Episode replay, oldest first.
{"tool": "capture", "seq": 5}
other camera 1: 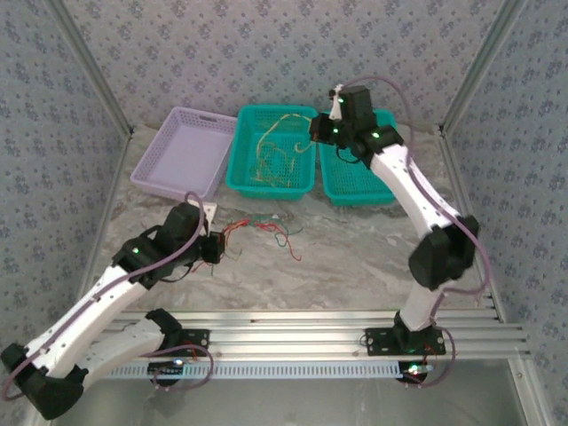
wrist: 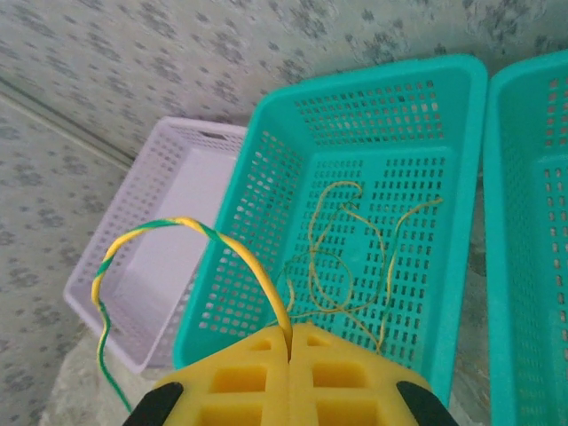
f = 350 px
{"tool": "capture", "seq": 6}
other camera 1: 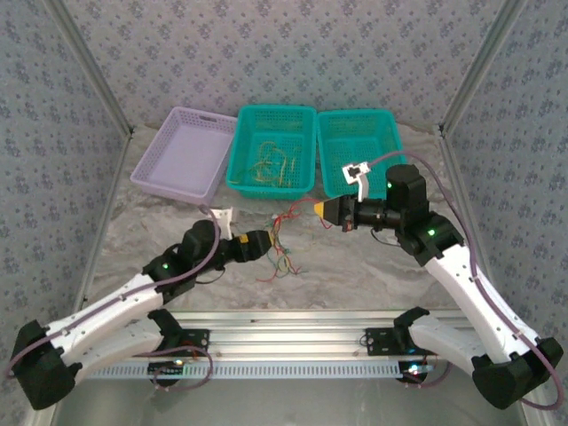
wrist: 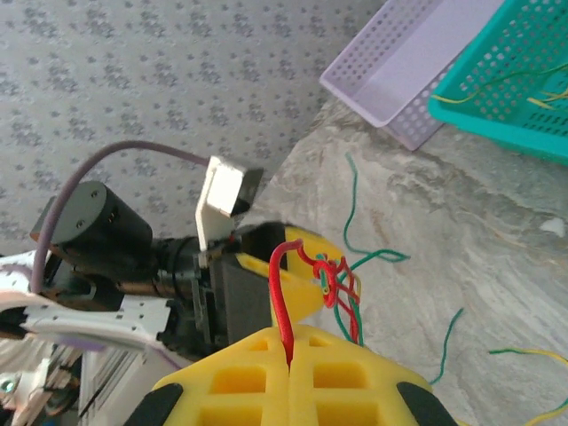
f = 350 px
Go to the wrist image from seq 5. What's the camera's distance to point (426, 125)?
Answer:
Its depth is about 383 millimetres.
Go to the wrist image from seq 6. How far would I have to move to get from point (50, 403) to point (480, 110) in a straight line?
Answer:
~1724 millimetres
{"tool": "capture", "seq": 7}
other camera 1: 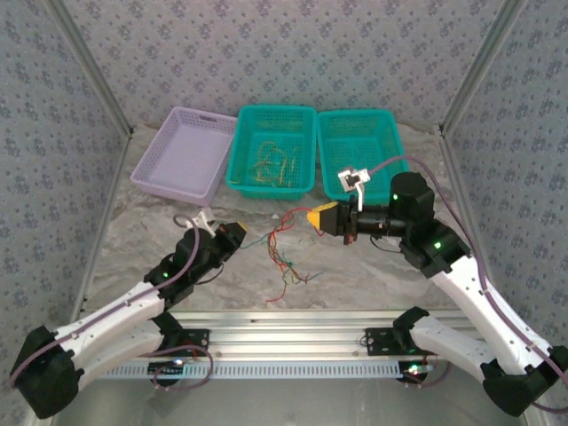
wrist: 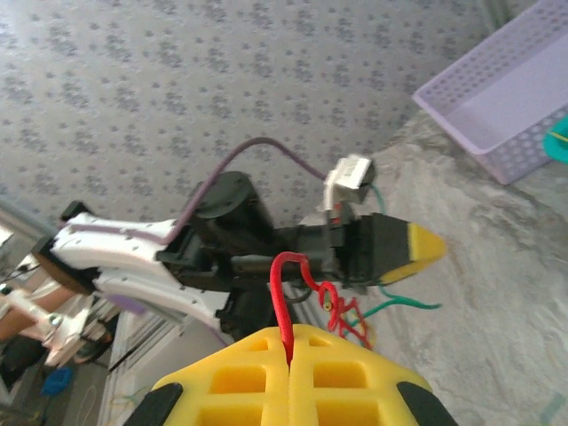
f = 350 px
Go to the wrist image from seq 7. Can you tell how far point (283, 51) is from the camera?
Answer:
I'd say 683 millimetres.
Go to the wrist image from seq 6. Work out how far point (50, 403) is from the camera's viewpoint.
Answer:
Close to 1350 millimetres.
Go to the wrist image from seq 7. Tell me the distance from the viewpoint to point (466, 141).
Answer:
Its depth is about 481 millimetres.
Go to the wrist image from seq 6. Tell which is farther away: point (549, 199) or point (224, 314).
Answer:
The more distant is point (549, 199).
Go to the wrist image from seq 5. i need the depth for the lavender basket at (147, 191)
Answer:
That's 614 millimetres.
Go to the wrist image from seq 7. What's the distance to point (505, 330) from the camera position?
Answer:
Somewhere near 381 millimetres.
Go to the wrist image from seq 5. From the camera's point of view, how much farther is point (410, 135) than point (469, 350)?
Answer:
About 87 millimetres.
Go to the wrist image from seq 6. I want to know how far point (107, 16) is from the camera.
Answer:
Approximately 591 millimetres.
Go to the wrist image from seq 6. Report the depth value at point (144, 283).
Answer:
Depth: 294 millimetres.
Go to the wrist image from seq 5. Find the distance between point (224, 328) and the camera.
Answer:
The depth is 393 millimetres.
